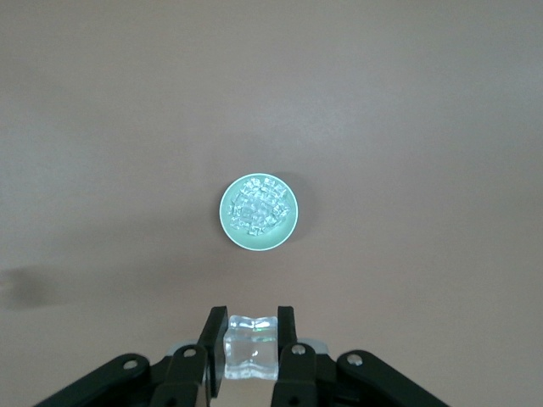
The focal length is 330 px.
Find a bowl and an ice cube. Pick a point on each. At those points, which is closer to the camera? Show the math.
Bowl: pixel (259, 213), depth ≈ 58.7 cm
Ice cube: pixel (250, 346), depth ≈ 14.6 cm
Comparison: 14.6 < 58.7
Closer: ice cube
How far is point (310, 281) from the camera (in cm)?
63.9
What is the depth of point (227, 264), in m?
0.63
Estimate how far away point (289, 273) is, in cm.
63.5
